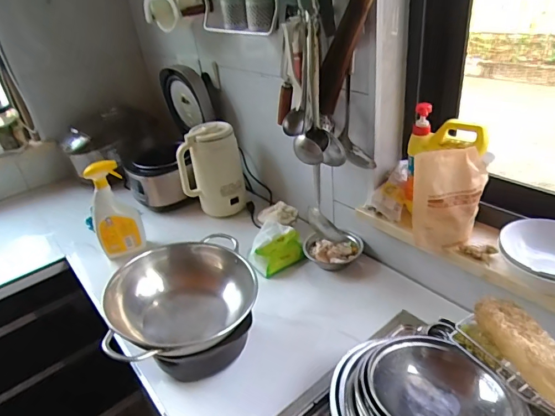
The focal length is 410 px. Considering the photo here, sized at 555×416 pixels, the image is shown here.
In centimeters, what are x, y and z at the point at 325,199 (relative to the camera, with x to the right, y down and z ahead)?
(12.7, -2.3, 108.9)

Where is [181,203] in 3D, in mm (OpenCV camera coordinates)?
(-322, -16, 1370)

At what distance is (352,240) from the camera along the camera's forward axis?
1.071 meters

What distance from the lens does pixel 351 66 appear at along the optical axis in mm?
787

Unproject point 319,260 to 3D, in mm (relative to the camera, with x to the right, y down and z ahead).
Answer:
(105, 132, 1025)

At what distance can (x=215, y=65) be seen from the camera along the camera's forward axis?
127.5 centimetres

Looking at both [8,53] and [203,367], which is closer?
[203,367]

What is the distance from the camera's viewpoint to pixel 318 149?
79.2 cm

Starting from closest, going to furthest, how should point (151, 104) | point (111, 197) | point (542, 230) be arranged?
point (542, 230)
point (111, 197)
point (151, 104)

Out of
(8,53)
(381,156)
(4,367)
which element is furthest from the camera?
(8,53)

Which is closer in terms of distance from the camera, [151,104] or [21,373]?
[21,373]

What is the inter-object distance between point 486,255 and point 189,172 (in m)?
0.840

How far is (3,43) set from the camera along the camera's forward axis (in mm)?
1512

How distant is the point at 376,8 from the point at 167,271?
644mm

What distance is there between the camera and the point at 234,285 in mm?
808

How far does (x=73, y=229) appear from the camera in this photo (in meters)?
1.688

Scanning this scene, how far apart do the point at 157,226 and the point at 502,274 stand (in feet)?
3.544

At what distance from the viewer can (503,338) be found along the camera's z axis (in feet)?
1.987

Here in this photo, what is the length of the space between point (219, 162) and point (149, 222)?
387 mm

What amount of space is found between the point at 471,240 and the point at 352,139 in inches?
12.65

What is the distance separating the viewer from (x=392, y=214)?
2.942 ft

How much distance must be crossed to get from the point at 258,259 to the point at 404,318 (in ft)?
1.230

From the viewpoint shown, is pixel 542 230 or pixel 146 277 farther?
pixel 146 277
